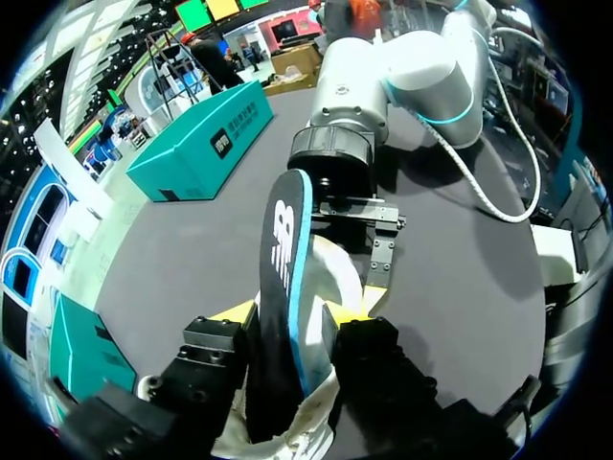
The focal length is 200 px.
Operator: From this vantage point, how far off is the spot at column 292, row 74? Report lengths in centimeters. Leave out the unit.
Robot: 211.5
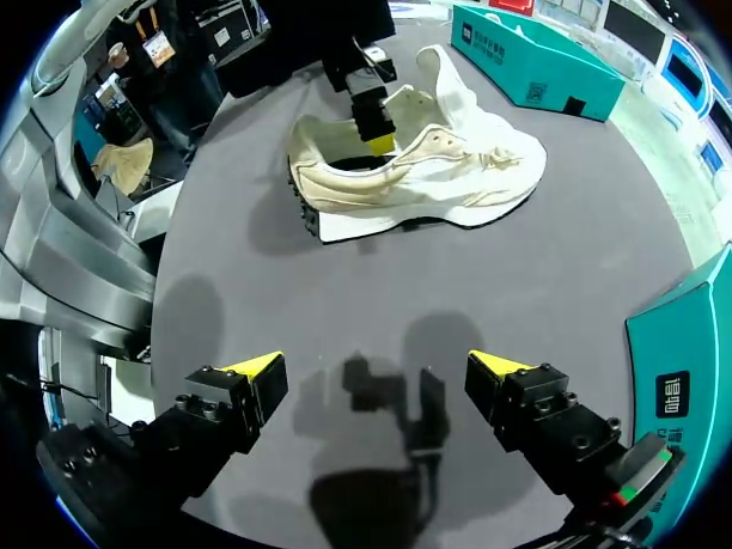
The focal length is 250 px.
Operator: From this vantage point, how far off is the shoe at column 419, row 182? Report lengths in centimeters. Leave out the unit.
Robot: 19.5
